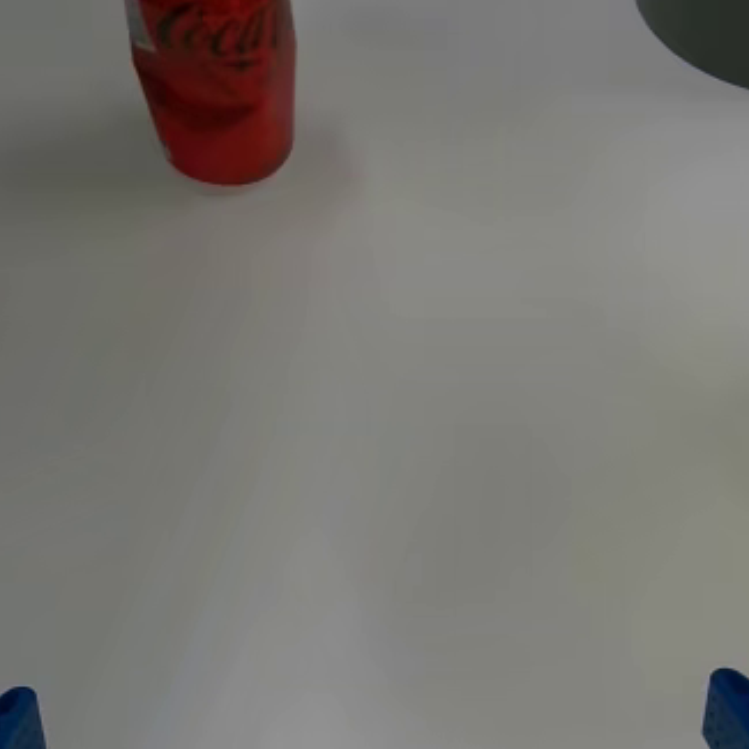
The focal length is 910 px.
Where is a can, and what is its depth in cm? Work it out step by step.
Location: (208, 8)
Edges: (132, 44), (292, 23)
Size in pixels = √((292 - 132)² + (44 - 23)²) = 161 px
Physical size ≈ 6.8 cm
Depth = focal length · physical size / size in pixels = 910 · 6.8 / 161 = 38.4 cm
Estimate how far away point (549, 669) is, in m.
0.348
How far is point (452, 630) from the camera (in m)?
0.352
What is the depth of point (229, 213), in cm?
43.8
